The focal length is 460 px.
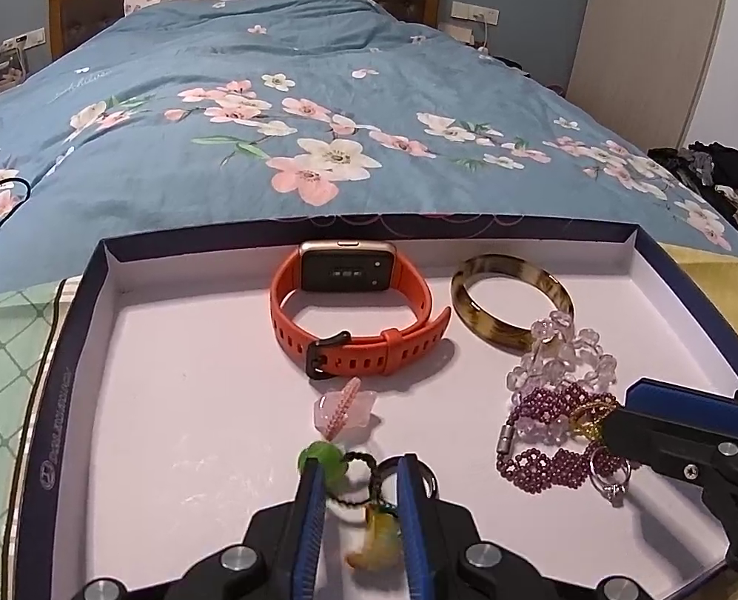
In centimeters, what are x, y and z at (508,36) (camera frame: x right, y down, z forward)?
(73.4, -141.5, 204.9)

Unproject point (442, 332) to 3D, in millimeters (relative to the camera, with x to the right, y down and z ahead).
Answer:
(30, 13, 186)

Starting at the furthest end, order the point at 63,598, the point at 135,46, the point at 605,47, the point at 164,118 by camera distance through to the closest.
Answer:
the point at 605,47
the point at 135,46
the point at 164,118
the point at 63,598

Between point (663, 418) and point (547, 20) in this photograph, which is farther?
point (547, 20)

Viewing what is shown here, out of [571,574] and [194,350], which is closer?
[571,574]

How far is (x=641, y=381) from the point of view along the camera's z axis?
14.9 centimetres

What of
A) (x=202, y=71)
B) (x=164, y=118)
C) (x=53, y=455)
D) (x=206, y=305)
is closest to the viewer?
(x=53, y=455)

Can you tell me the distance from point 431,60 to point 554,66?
1.49m

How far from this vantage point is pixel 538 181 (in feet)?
1.82

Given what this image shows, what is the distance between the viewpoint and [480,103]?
2.905 ft

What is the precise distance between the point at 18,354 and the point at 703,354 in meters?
0.34

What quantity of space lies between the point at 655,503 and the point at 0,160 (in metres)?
0.96

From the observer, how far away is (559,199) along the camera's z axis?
52.0 cm

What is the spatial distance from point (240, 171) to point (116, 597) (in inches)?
15.55

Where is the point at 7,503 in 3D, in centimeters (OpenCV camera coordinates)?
(-12.8, 6.7, 11.0)

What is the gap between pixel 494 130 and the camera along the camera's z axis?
0.75 m

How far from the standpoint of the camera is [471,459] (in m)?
0.15

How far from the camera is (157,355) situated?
0.17 metres

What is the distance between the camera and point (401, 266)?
0.20 meters

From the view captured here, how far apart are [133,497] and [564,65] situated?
2.78 metres

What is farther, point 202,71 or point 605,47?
point 605,47

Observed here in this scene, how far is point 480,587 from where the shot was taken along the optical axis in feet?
0.22

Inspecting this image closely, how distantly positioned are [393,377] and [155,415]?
91 mm
